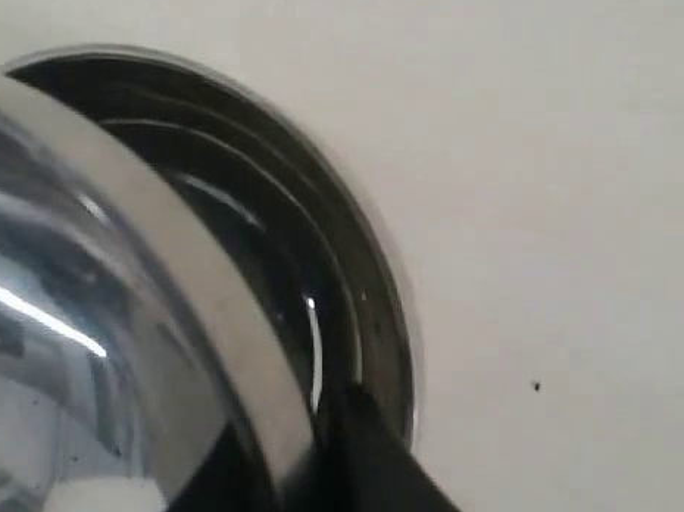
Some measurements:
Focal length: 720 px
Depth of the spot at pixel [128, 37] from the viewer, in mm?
217 mm
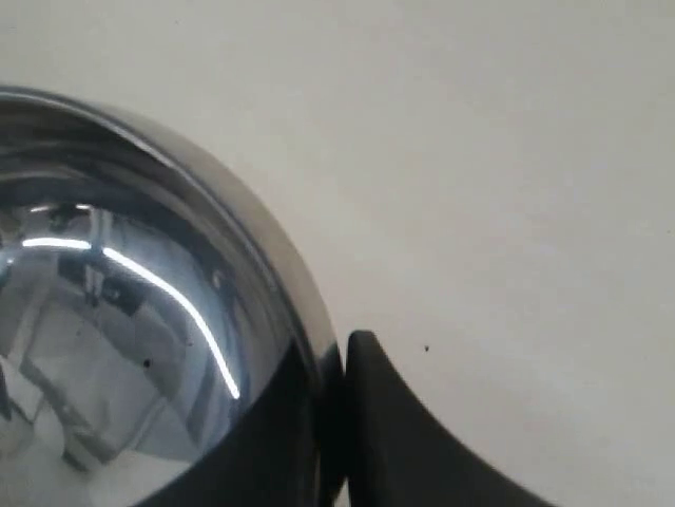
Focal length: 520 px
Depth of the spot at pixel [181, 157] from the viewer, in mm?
265 mm
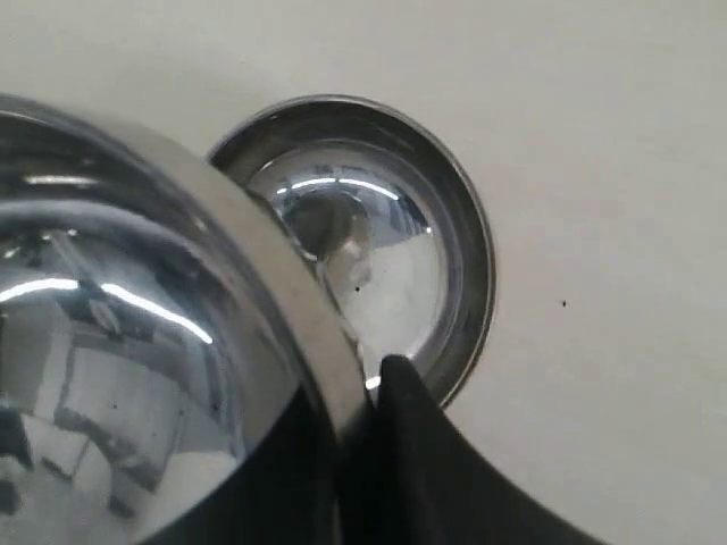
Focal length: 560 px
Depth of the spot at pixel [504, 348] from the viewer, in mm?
246 mm
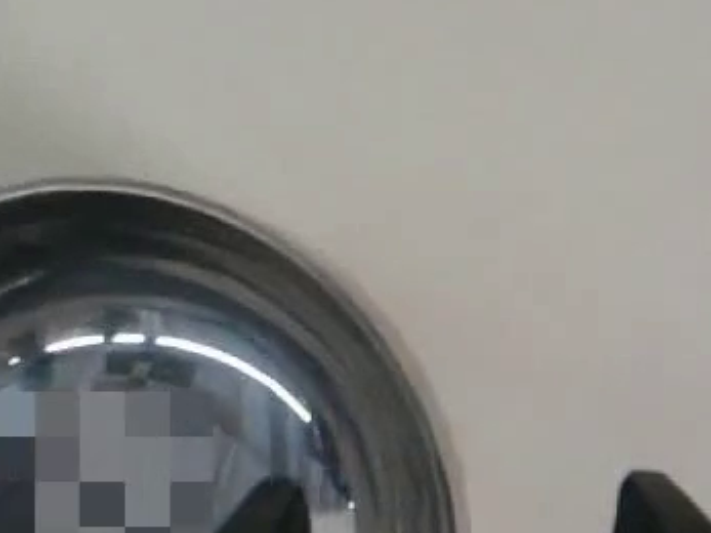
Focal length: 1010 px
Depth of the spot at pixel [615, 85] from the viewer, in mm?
224 mm
